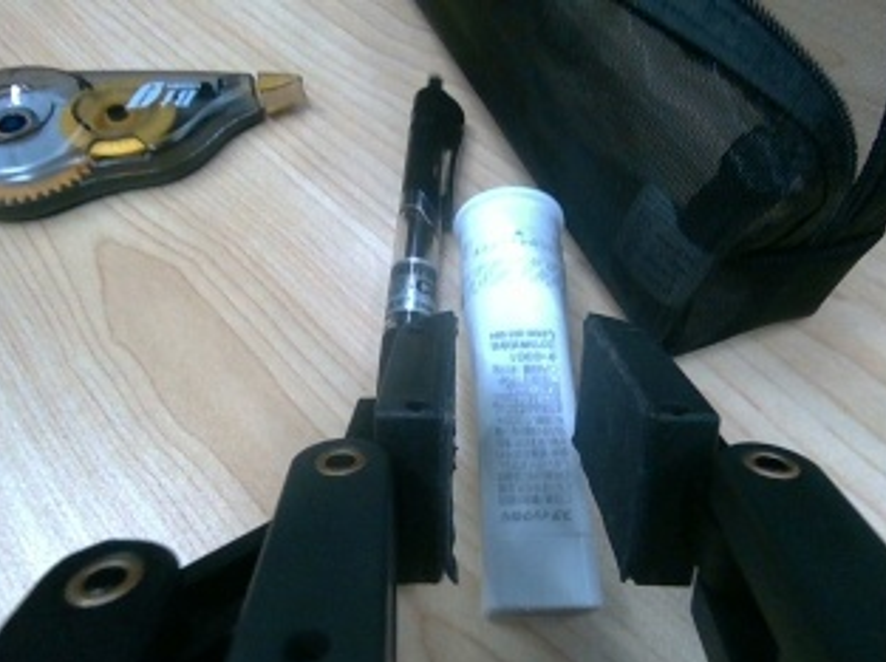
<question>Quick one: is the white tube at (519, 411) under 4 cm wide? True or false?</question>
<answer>true</answer>
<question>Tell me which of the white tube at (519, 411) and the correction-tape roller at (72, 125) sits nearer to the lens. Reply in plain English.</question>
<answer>Looks like the white tube.</answer>
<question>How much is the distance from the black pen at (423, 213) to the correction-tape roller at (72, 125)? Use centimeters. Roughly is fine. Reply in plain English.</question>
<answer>I get 10 cm.</answer>
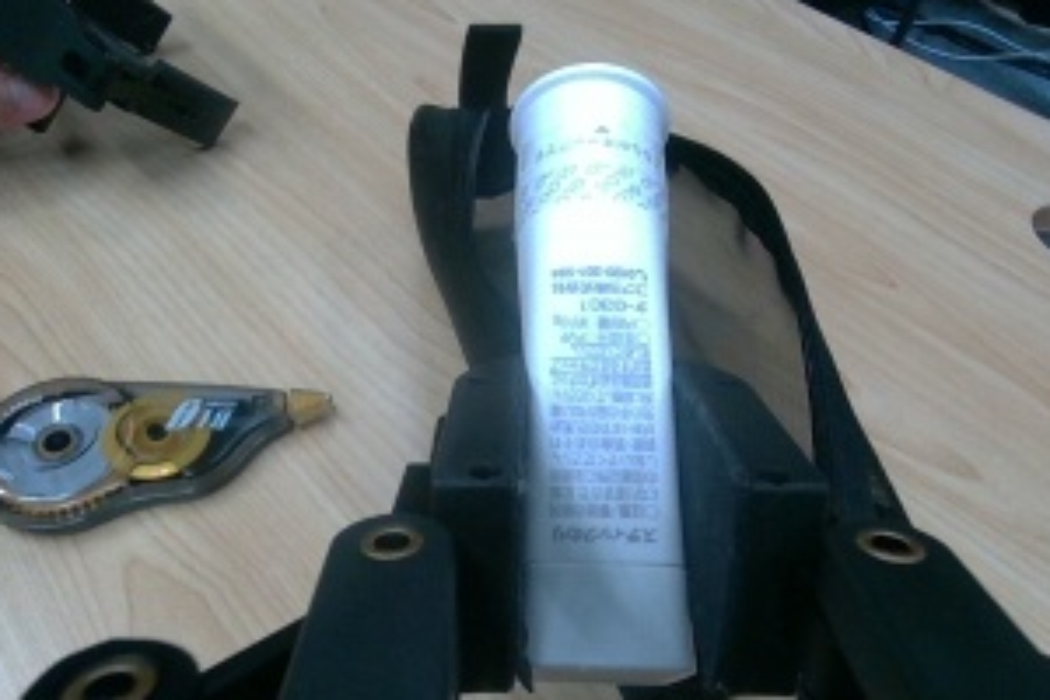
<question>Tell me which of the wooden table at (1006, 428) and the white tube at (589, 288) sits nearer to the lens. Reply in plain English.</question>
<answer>Looks like the white tube.</answer>
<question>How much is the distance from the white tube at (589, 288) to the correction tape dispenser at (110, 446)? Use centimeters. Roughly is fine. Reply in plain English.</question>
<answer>I get 17 cm.</answer>
